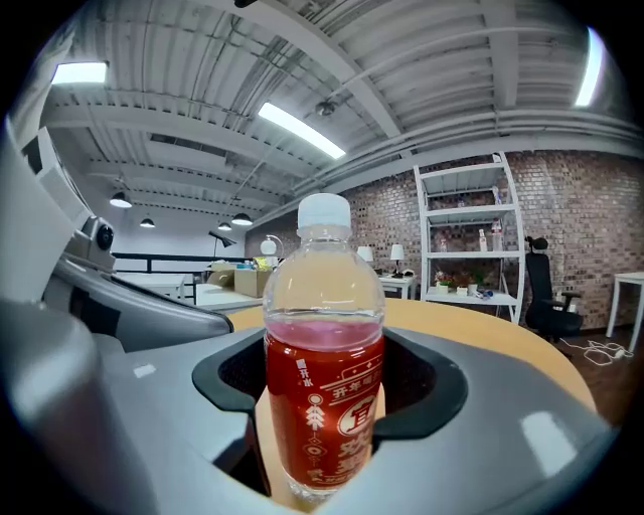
> I'd like the distance from the camera to the spot at (389,180). Roughly is fine.
229 centimetres
> How much distance separates the camera from the spot at (223,128)? Roughly is fine.
173 centimetres
> Which one is more distant from the lens: the spot at (463,247) or the spot at (328,131)?
The spot at (328,131)
> Need to know the nearer one: the spot at (254,308) or the spot at (228,200).
The spot at (254,308)
> What is the depth value of the spot at (368,239)? Roughly is fine.
255 centimetres
> Tell me how far it is between the spot at (328,131) and the spot at (254,308). Roughly is fine.
270 centimetres
